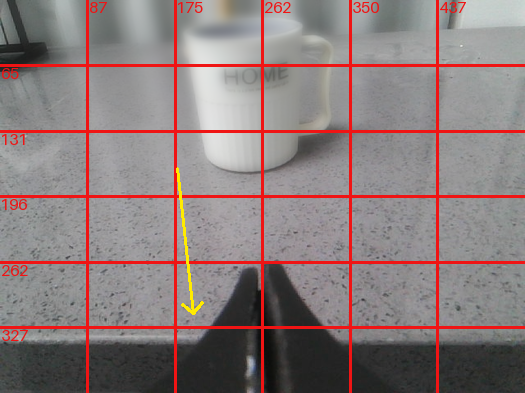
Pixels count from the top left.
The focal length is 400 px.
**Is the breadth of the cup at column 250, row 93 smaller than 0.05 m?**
No

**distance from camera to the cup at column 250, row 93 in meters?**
Approx. 0.267 m

